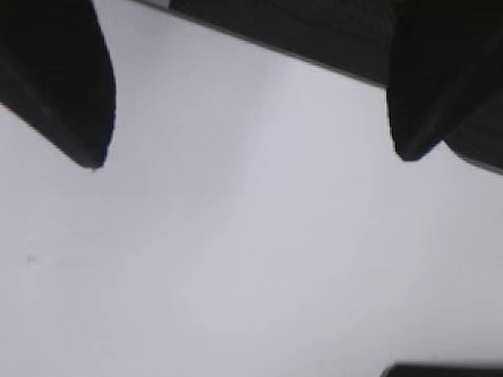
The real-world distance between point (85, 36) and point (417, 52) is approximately 0.06 m.
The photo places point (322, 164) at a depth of 0.36 m.
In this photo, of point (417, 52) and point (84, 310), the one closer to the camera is point (417, 52).
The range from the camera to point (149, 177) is 0.36 m.
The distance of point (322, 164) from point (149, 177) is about 0.11 m.
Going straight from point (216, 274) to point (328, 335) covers 0.10 m.
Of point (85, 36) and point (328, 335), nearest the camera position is point (85, 36).
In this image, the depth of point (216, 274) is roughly 0.38 m.
